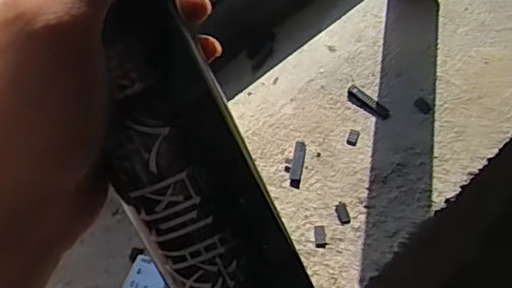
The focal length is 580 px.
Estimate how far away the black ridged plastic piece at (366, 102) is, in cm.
45.4
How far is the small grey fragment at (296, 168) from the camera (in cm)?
42.7
